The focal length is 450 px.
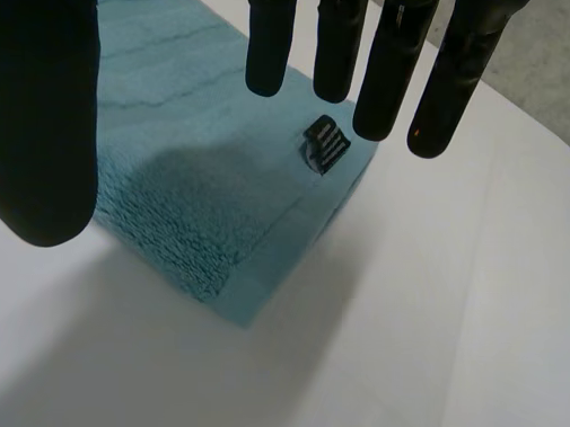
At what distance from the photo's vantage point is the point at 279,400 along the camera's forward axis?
0.625ft

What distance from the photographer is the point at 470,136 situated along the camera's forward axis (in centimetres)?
45.3

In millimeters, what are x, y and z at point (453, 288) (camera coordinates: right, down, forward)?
(107, 48, 287)

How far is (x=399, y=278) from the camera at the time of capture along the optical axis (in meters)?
0.27

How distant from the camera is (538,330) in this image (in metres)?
0.30

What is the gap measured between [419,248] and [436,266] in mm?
15

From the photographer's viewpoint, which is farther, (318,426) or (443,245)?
(443,245)

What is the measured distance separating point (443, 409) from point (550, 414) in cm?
8.3

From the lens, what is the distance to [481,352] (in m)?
0.27

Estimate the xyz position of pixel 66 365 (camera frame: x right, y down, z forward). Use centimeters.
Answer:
(-8.0, 5.6, 15.9)

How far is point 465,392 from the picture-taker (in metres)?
0.24

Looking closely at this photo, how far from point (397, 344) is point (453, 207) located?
5.75 inches

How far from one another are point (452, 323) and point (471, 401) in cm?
4.4

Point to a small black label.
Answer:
(327,145)

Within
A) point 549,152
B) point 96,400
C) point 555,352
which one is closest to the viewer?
point 96,400

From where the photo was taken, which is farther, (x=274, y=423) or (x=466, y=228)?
(x=466, y=228)

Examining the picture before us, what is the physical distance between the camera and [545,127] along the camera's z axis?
0.60 m

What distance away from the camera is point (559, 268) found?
0.37 metres
